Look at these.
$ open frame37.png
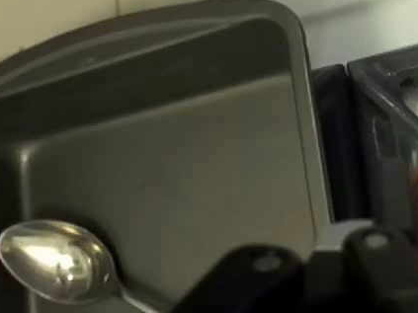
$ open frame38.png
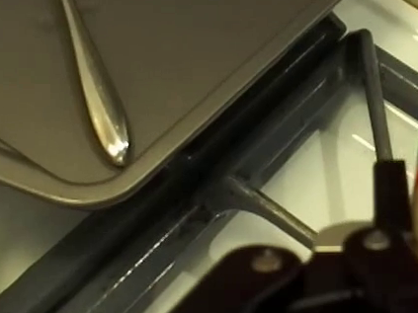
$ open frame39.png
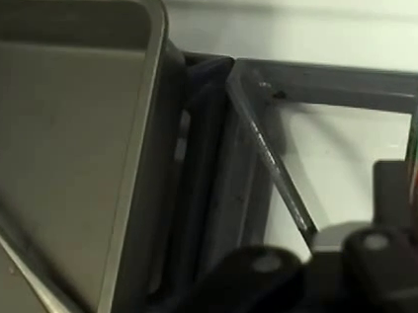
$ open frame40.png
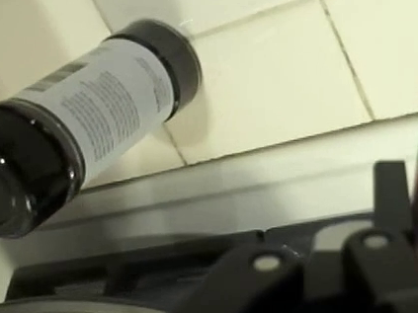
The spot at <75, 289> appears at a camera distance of 483 millimeters.
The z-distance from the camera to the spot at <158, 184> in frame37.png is 382 millimeters.
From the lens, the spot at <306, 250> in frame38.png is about 311 millimeters away.
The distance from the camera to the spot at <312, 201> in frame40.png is 357 millimeters.
